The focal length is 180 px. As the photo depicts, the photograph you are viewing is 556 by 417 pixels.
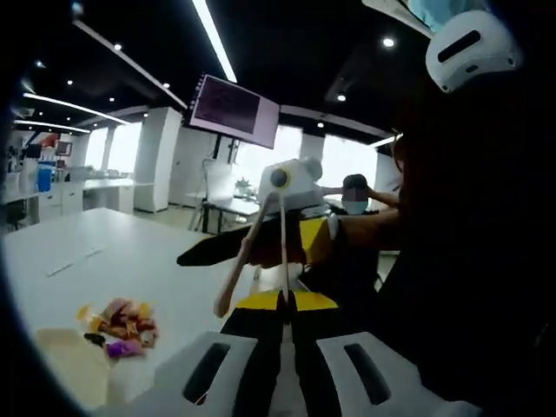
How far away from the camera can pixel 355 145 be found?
4.754 m

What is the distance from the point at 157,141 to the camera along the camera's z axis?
3.292 metres

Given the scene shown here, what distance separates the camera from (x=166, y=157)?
3.700 m

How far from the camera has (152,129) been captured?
10.605 feet

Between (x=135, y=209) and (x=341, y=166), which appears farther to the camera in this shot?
(x=341, y=166)

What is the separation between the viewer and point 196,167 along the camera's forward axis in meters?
4.541

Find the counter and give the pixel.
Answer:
(113, 242)

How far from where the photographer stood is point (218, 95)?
2.611ft

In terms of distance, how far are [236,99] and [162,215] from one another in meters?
3.805

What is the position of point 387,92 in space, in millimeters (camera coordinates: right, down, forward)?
(1869, -2170, 2447)

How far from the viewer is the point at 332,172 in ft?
15.754

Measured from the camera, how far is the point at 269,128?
42.59 inches

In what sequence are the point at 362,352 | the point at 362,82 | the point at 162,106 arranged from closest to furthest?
the point at 362,352 < the point at 362,82 < the point at 162,106

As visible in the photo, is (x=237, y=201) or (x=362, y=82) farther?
(x=362, y=82)

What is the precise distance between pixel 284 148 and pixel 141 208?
3.987 metres

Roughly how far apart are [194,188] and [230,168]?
4.076 meters

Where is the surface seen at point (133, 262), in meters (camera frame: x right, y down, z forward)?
(-0.484, 0.164, 0.414)

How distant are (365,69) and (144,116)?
5459mm
